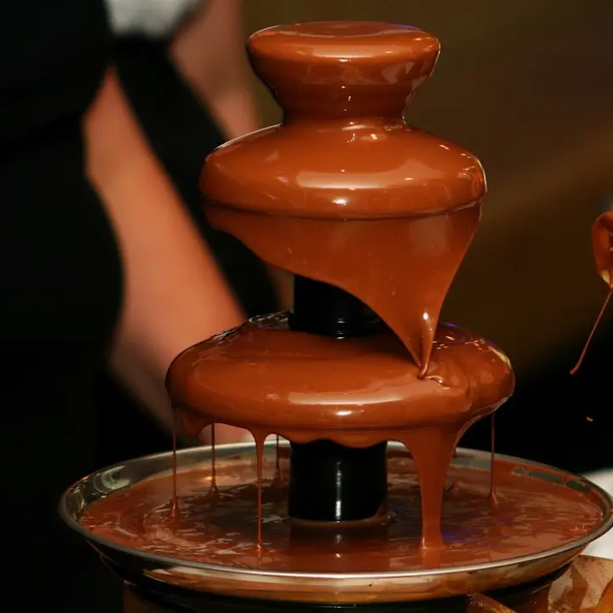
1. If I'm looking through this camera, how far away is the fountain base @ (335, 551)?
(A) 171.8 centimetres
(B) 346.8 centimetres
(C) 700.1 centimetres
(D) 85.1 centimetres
D
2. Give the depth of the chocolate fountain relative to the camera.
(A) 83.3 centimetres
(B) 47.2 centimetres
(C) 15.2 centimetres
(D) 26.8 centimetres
A
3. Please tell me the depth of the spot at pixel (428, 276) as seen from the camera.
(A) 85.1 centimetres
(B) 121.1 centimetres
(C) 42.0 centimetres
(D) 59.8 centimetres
A
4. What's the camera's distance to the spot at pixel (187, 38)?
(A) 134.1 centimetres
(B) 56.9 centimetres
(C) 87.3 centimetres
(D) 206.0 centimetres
A
